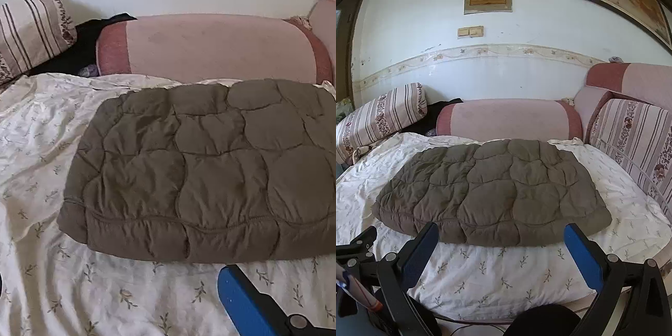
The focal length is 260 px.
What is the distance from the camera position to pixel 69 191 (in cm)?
24.8

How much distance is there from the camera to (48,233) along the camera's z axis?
0.971 ft

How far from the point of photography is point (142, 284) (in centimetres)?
24.7

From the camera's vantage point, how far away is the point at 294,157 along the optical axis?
0.282 m

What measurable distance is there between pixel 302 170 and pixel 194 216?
14.4 cm

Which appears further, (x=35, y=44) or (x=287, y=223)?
(x=35, y=44)

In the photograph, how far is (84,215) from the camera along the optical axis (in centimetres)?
23.3

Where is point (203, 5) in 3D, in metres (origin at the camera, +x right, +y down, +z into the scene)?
(0.174, -0.638, 0.864)

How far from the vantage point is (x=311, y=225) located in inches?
9.24

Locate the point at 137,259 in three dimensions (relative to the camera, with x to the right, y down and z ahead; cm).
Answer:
(-2.9, 9.1, 24.6)

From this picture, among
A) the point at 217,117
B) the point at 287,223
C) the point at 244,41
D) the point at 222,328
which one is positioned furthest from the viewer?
the point at 244,41

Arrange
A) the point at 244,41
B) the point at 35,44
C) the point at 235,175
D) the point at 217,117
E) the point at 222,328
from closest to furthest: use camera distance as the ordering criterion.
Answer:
1. the point at 222,328
2. the point at 235,175
3. the point at 217,117
4. the point at 35,44
5. the point at 244,41

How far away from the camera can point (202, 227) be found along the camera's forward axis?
0.773 feet

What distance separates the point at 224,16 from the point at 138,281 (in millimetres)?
888

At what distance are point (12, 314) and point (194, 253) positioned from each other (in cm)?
20.0

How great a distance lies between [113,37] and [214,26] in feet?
1.034

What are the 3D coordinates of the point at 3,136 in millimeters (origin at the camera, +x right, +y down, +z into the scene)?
(-396, -87, 531)

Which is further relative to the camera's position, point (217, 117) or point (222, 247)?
point (217, 117)

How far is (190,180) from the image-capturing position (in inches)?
10.49

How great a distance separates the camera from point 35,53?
65.0cm

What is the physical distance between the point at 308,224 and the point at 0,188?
45.1 cm

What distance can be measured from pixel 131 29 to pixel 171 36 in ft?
0.427

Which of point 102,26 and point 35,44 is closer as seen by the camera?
point 35,44
